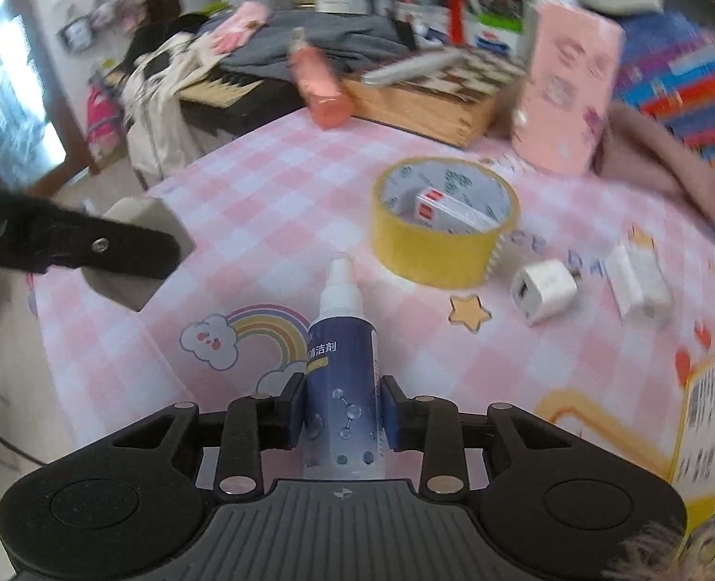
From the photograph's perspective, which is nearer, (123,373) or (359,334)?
(359,334)

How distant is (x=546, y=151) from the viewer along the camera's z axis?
26.8 cm

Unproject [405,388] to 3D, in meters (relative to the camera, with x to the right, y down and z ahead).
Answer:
(0.024, 0.048, 0.167)

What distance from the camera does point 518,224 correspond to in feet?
0.780

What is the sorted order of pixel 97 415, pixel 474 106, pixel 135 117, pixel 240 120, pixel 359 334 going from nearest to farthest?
pixel 359 334 → pixel 97 415 → pixel 474 106 → pixel 240 120 → pixel 135 117

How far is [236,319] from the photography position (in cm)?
19.5

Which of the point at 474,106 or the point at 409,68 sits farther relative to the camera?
the point at 409,68

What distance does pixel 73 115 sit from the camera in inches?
57.91

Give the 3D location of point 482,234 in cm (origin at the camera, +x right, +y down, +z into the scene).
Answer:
(6.5, -2.9, 17.5)

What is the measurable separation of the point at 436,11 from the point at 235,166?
0.528 m

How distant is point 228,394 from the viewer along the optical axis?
16.7cm

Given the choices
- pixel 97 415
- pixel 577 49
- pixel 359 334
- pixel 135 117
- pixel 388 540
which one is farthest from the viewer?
pixel 135 117

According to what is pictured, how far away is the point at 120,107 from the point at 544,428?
3.539ft

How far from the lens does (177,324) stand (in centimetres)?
19.3

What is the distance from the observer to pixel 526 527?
43 mm

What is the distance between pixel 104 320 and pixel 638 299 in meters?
0.347

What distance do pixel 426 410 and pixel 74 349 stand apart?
22.9 centimetres

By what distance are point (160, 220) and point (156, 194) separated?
0.682ft

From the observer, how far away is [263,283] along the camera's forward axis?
0.211 meters

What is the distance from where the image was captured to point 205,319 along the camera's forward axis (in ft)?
0.640

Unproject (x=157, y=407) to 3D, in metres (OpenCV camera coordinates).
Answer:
(-0.107, 0.063, 0.161)

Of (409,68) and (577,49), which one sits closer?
(577,49)

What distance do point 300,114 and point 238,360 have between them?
0.296m
